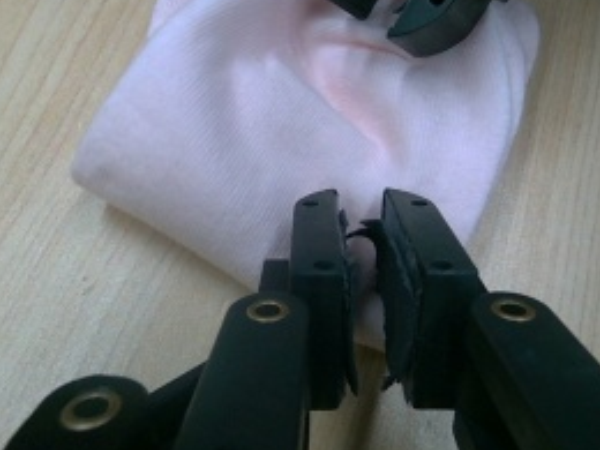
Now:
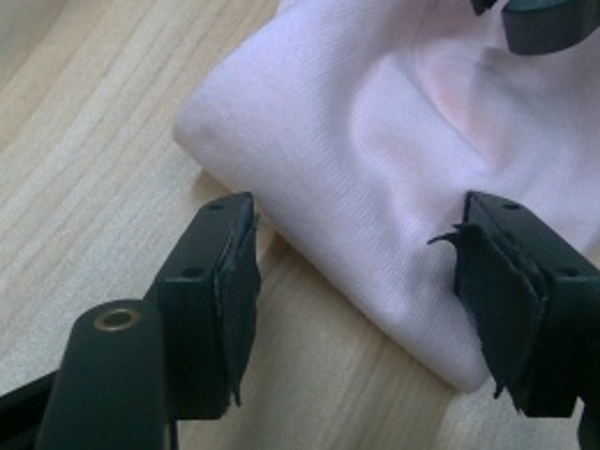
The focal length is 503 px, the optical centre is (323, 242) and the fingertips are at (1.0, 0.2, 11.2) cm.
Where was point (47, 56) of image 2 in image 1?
out of view
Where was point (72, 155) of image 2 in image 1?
out of view
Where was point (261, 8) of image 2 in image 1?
[136, 5]
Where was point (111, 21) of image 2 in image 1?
out of view
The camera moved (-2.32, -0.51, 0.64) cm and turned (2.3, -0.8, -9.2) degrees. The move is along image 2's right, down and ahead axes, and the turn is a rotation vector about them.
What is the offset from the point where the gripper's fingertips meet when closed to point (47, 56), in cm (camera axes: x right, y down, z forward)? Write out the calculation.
Match in image 1: out of view, so can't triangulate
Depth by eye ≈ 12.9 cm
Right of the camera = (x − centre x) × depth ÷ focal length = (47 − 323) × 12.9 ÷ 503 = -7.1 cm
Down from the camera = (y − centre y) × depth ÷ focal length = (56 − 242) × 12.9 ÷ 503 = -4.8 cm
From the fingertips = (right, down, depth) − fingertips = (-7.1, -4.8, 12.9) − (1.0, 0.2, 11.2) = (-8.1, -5.0, 1.7) cm
If I closed now, would that point be between the fingertips? no
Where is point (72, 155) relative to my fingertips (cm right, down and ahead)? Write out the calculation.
Match in image 1: out of view, so can't triangulate
Depth by eye ≈ 11.8 cm
Right of the camera = (x − centre x) × depth ÷ focal length = (72 − 323) × 11.8 ÷ 503 = -5.9 cm
Down from the camera = (y − centre y) × depth ÷ focal length = (155 − 242) × 11.8 ÷ 503 = -2.0 cm
From the fingertips = (right, down, depth) − fingertips = (-5.9, -2.0, 11.8) − (1.0, 0.2, 11.2) = (-6.9, -2.2, 0.6) cm
If I closed now, would that point be between the fingertips? no
